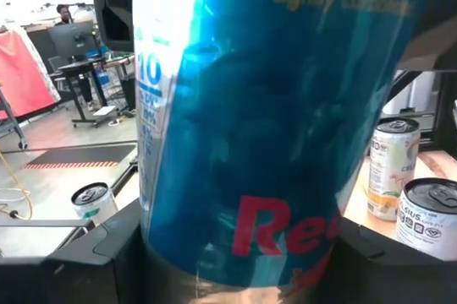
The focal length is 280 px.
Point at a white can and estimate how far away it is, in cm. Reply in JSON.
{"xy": [395, 136], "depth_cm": 37.2}
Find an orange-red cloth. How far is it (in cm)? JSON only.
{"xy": [1, 53], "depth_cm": 441.7}
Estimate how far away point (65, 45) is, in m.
3.850
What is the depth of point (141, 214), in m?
0.075
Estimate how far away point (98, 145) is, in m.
3.524
